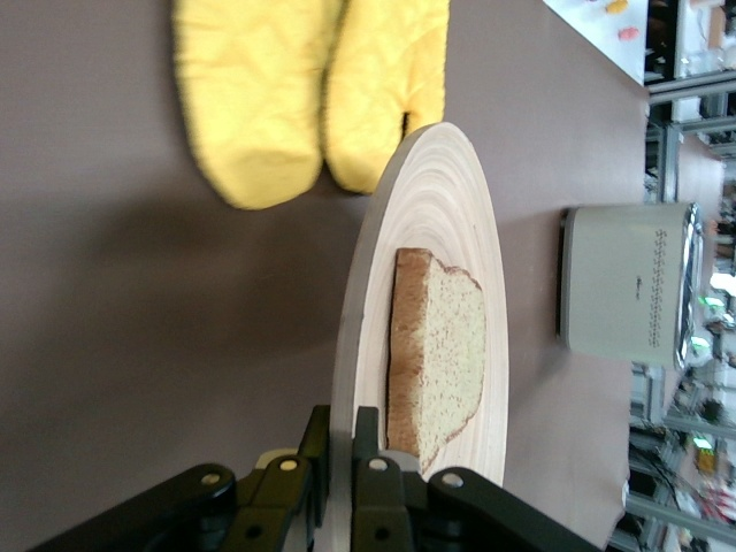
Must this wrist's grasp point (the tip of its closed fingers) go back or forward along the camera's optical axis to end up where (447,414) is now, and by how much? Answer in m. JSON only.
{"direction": "forward", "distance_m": 0.087}

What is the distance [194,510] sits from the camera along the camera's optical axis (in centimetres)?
10.2

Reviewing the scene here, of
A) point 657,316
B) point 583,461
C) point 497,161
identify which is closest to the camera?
point 497,161

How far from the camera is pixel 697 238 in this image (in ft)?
2.170

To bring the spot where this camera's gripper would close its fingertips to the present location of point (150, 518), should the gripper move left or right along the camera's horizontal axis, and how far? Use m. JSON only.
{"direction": "left", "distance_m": 0.038}

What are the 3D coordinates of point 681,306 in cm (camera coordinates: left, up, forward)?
(-43.7, -3.6, 62.3)

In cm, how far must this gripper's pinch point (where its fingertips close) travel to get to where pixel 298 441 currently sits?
17.5

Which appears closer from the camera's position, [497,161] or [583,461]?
[497,161]

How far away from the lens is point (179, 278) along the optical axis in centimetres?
25.0

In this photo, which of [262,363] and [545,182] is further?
[545,182]

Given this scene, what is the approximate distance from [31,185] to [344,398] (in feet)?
0.563

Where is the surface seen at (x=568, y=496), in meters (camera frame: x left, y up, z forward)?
(-0.390, -0.426, 0.875)

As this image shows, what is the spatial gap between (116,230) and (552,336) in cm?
68.2

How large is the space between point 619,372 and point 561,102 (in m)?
0.778

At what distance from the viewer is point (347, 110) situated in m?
0.304

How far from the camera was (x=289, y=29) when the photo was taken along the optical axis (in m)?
0.276

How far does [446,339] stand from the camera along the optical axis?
246 millimetres

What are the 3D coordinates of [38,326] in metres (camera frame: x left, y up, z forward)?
(0.151, -0.020, 0.201)

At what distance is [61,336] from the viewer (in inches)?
8.17

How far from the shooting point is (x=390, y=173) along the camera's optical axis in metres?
0.186

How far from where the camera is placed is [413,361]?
0.689 feet

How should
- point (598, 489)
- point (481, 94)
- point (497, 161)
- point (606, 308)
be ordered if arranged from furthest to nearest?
1. point (598, 489)
2. point (606, 308)
3. point (497, 161)
4. point (481, 94)

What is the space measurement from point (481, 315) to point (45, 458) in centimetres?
25.2

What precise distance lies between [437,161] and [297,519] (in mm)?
192

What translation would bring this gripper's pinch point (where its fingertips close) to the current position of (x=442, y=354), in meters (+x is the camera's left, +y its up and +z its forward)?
(-0.048, 0.023, 0.076)

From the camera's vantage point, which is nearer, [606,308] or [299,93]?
[299,93]

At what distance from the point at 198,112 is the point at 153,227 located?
0.216 ft
